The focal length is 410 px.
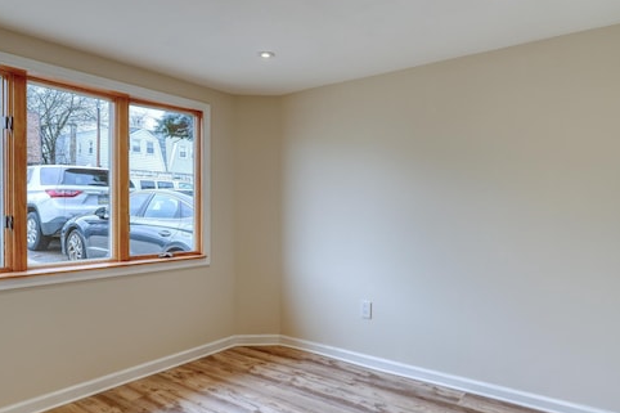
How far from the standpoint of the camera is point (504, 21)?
2.32 meters

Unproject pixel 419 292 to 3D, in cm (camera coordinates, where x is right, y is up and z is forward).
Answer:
(84, -66, 304)

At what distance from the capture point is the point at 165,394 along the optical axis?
2823mm

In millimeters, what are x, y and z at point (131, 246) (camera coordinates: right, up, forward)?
(-1389, -315, 3225)

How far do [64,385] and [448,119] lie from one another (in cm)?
318

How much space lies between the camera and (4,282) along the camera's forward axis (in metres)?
2.45

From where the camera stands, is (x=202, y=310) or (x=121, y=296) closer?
(x=121, y=296)

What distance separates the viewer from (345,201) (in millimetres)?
3454

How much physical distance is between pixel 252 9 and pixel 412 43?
41.3 inches

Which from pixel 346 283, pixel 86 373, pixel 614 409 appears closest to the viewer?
pixel 614 409

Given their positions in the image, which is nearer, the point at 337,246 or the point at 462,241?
the point at 462,241

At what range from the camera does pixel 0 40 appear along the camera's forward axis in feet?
8.15

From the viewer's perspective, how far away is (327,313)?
11.7 ft

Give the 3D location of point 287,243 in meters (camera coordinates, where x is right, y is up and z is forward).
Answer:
(-0.21, -0.35, 3.82)

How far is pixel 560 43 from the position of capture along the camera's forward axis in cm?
250

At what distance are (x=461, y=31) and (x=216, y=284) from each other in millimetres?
2789

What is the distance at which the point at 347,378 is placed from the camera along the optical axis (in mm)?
3064

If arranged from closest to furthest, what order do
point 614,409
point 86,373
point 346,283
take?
point 614,409 < point 86,373 < point 346,283

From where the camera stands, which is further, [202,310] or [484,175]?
[202,310]

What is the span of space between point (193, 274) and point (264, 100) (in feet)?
5.60

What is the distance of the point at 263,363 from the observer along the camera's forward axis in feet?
11.1

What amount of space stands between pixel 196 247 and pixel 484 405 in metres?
2.59

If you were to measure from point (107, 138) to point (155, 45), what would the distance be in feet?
2.72
